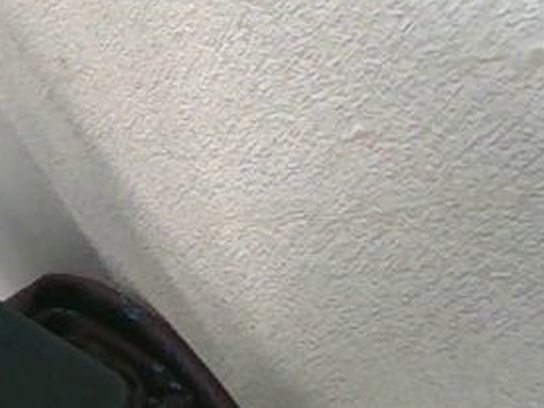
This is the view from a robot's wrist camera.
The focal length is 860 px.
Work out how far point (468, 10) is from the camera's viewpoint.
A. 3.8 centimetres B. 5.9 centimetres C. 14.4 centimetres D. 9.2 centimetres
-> D. 9.2 centimetres
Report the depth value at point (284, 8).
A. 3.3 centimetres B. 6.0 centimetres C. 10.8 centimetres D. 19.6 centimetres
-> C. 10.8 centimetres
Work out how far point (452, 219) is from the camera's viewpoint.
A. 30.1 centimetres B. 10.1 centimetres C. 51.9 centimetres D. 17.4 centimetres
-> B. 10.1 centimetres
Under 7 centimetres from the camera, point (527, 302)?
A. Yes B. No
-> B. No
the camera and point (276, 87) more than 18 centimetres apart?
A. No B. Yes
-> A. No
